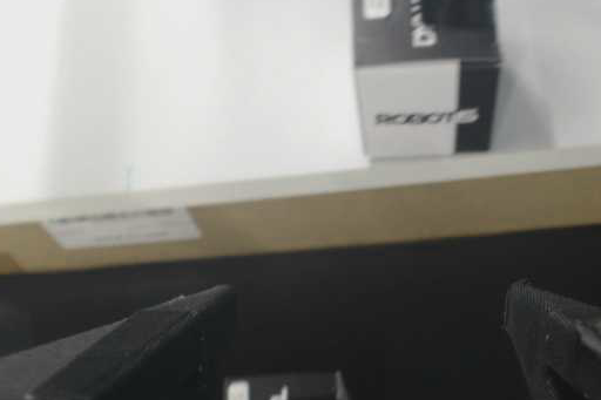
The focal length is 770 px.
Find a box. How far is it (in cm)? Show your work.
Position in the image: (427, 51)
Edge pixels: (356, 76), (498, 72)
Span in the image = √((498 − 356)² + (76 − 72)²) = 142 px
Actual span ≈ 4.6 cm
Depth = focal length × actual span / span in the image = 770 × 4.6 / 142 = 24.9 cm
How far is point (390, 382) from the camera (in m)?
0.37
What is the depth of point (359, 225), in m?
0.38
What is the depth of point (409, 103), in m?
0.26
